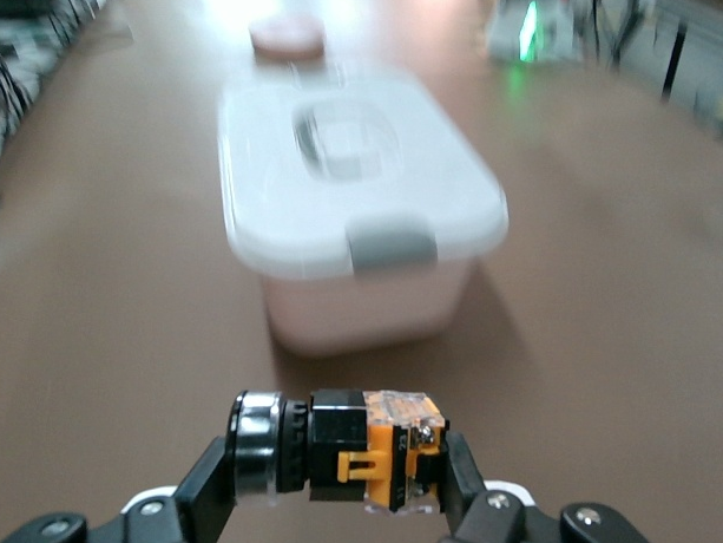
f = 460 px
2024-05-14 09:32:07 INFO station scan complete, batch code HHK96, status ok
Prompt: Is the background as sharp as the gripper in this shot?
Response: No, it's blurrier.

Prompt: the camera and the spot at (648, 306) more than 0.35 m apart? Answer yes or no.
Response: yes

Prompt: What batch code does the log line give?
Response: HHK96

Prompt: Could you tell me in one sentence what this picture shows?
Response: A black gripper holds a small black and orange part with a shiny metal end, above a brown surface where a lidded container stands, with some wires and a green light in the background.

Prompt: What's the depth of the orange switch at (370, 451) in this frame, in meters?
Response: 0.134 m, roughly.

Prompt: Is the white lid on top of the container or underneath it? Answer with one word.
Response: Top

